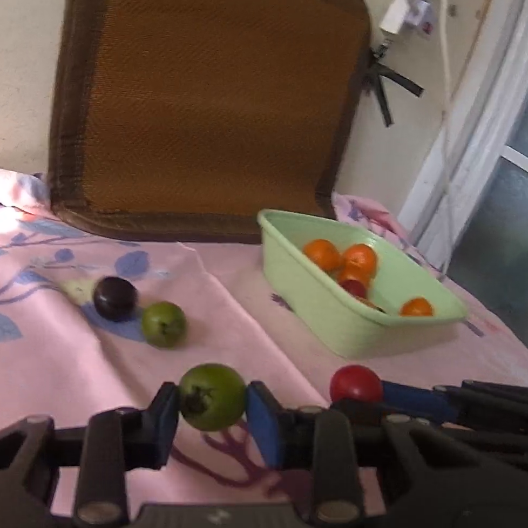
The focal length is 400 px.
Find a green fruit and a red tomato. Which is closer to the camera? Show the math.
Green fruit: pixel (213, 388), depth ~ 14.5 cm
Red tomato: pixel (360, 384), depth ~ 18.2 cm
Comparison: 14.5 < 18.2
Closer to the camera: green fruit
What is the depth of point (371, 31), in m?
0.428
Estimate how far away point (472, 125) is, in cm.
58.9
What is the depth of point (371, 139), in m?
0.572
